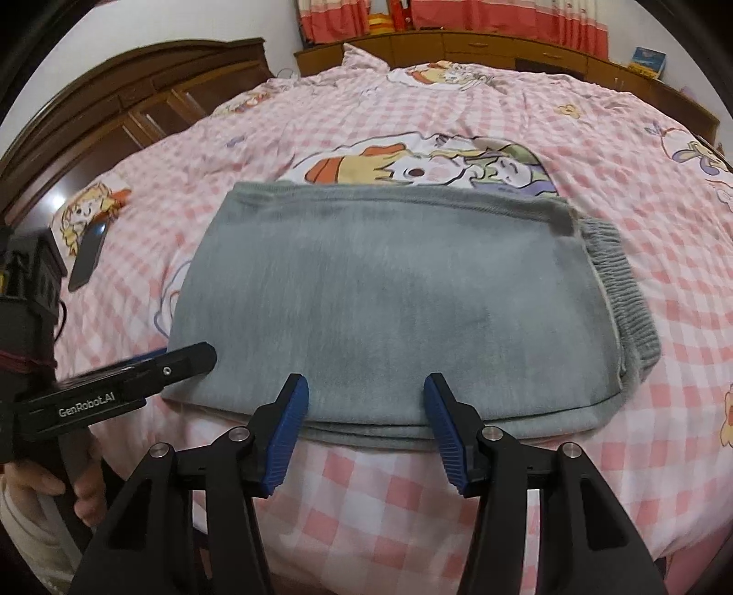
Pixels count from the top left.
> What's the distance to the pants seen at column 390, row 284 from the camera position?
Around 15.0 cm
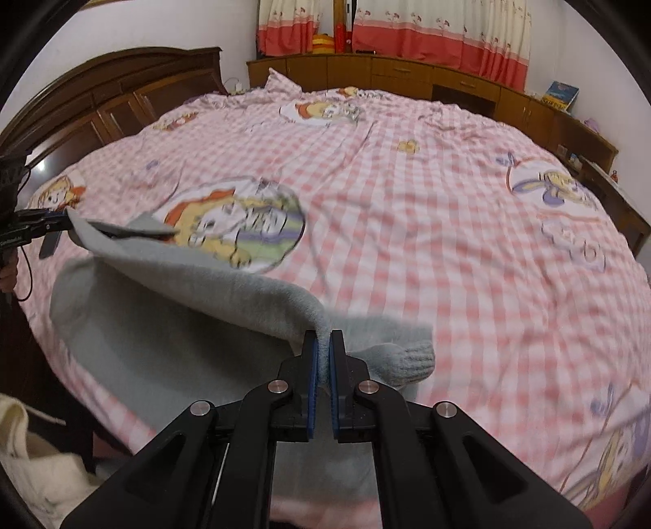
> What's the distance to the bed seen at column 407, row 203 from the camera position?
Around 36.3 cm
